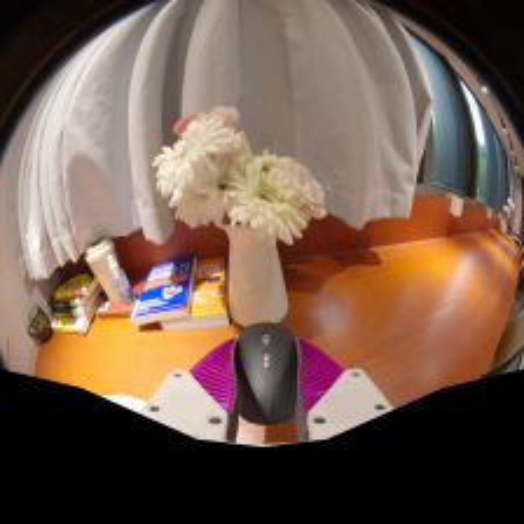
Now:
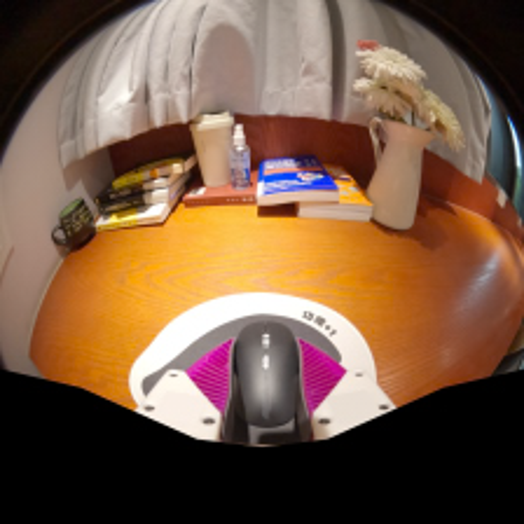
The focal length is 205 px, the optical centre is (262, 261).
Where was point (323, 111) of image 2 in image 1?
[157, 237]
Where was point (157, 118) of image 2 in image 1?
[59, 258]
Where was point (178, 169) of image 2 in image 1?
[86, 292]
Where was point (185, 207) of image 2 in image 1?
[99, 318]
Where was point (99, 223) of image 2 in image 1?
[53, 325]
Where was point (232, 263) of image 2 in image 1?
[117, 373]
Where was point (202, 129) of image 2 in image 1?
[90, 261]
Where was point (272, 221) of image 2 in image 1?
[146, 335]
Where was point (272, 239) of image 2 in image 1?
[141, 354]
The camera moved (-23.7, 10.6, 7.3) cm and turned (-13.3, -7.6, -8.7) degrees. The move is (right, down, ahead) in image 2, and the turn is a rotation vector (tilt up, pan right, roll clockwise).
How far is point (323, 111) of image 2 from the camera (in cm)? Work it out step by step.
In image 1: (157, 237)
Lens distortion: too large to triangulate
Estimated depth: about 26.5 cm
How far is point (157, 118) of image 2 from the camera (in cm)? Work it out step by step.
In image 1: (59, 258)
Lens distortion: too large to triangulate
Estimated depth: about 25.4 cm
